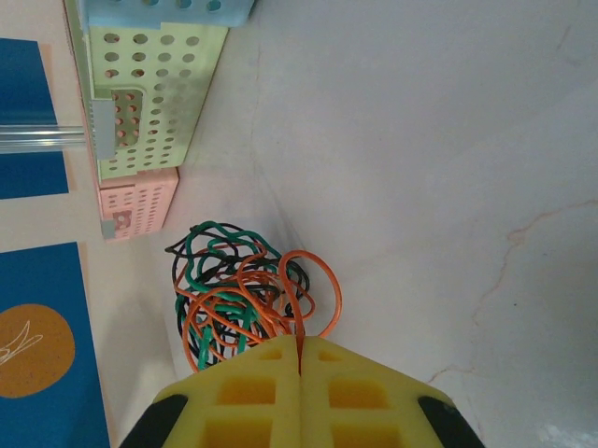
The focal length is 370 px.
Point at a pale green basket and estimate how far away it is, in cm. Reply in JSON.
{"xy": [156, 72], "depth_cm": 24.0}
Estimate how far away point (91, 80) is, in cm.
21.8
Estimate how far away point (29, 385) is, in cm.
65.7
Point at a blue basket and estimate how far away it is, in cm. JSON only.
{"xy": [100, 13], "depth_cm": 16.2}
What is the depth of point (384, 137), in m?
0.129
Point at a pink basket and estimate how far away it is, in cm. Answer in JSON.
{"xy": [134, 201], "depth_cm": 40.9}
